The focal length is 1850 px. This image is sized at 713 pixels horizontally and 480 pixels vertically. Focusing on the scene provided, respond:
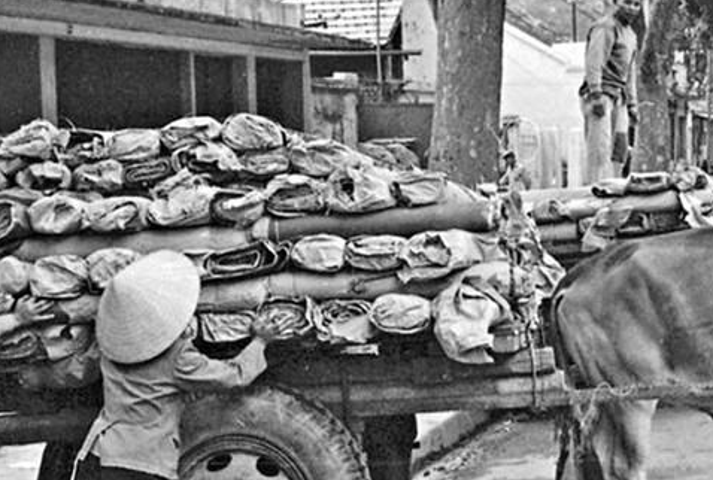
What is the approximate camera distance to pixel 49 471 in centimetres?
861

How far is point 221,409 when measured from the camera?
746 centimetres

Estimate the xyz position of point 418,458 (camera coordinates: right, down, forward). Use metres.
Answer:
(0.40, 1.40, 11.80)

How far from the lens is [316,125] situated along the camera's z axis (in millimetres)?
29370

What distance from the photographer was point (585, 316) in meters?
8.29

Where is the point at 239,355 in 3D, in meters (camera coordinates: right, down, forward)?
(-0.46, 0.46, 7.32)

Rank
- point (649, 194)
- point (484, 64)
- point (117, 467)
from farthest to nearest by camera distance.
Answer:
point (484, 64)
point (649, 194)
point (117, 467)

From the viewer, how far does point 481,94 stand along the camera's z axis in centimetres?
1590

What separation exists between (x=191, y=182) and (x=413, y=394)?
126 cm

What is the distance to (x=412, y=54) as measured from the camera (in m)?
32.5

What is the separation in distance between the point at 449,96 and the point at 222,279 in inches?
342

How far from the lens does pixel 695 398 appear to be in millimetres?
8079

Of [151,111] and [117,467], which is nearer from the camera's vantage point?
[117,467]

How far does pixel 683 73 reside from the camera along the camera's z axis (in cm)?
5380

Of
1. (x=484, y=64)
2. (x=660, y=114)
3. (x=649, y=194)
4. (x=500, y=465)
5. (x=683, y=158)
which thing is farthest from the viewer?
(x=683, y=158)

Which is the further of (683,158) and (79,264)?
(683,158)

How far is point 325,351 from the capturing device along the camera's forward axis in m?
7.52

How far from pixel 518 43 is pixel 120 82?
17.5 m

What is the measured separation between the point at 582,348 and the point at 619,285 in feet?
1.08

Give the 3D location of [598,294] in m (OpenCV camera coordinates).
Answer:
(1.09, 0.24, 8.30)

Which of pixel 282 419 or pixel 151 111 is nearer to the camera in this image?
pixel 282 419

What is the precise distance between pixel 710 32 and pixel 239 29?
15574 mm

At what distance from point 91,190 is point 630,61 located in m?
10.8
